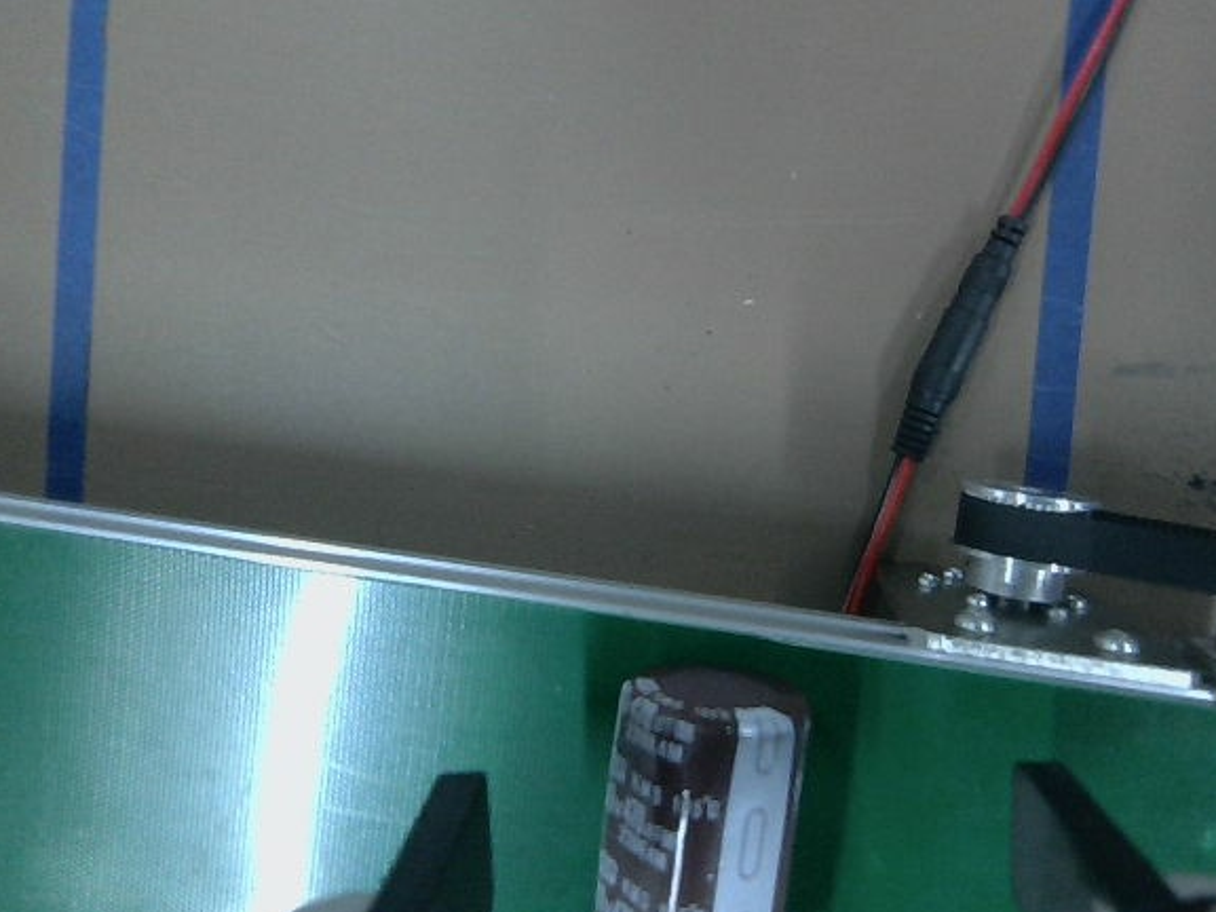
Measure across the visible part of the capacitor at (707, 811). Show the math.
True size ≈ 3.2 cm
Opposite edges: (604, 801), (795, 821)
Apparent size = √((795 − 604)² + (821 − 801)²) = 192 px
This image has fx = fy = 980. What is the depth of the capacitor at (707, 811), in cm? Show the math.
Distance = focal length × true size / apparent size = 980 × 3.2 / 192 = 16.3 cm
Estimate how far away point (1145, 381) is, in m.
0.23
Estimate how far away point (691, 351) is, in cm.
23.5
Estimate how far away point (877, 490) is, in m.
0.23
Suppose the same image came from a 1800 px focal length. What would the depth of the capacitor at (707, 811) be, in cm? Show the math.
Distance = focal length × true size / apparent size = 1800 × 3.2 / 192 = 30.0 cm
